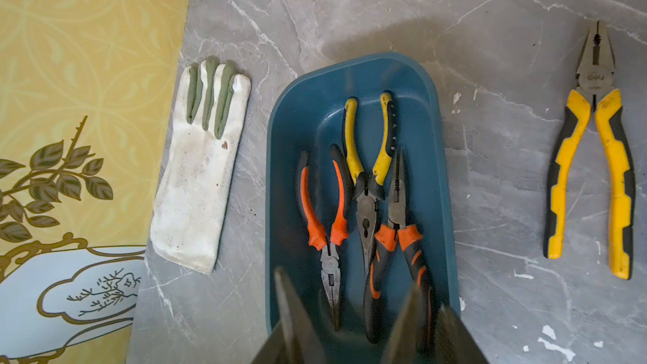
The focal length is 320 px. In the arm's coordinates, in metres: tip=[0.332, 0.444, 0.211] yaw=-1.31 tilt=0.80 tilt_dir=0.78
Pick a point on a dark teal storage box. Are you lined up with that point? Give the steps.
Dark teal storage box: at (276, 153)
Spot straight below the gripper: (364, 325)
Gap right in the image: about -0.161 m
Gap up in the image: about 0.083 m
Image right, in the arm's axes = (cos(yaw), sin(yaw)) = (cos(-1.31), sin(-1.31)) = (0.258, -0.966)
Image up, in the arm's axes = (-sin(yaw), cos(yaw)) = (0.966, 0.258)
Move = gap right * image right + gap up * image up = -0.161 * (0.258, -0.966) + 0.083 * (0.966, 0.258) = (0.039, 0.177) m
Target = tip + move = (0.332, 0.444) + (0.039, 0.177) = (0.371, 0.621) m
Length of the move = sqrt(0.039^2 + 0.177^2) = 0.181 m
Lined up (within 0.02 m)? 0.181 >= 0.02, so no
